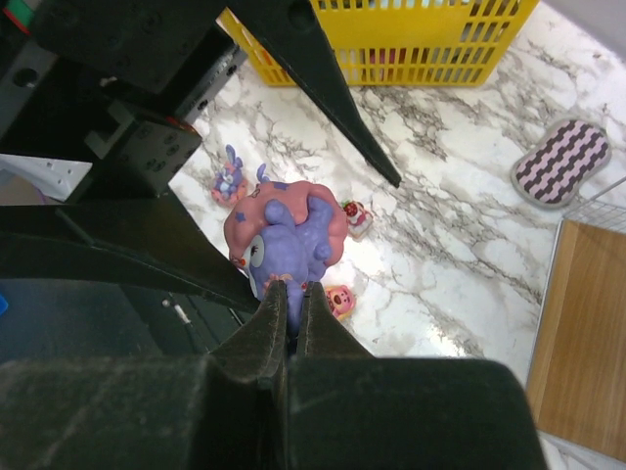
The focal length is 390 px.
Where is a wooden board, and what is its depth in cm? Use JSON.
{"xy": [577, 379], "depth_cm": 49.8}
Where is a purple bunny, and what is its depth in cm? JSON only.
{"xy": [229, 178], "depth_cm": 61.5}
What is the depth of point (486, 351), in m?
0.535
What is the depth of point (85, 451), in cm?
2.9
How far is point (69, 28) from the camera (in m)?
0.091
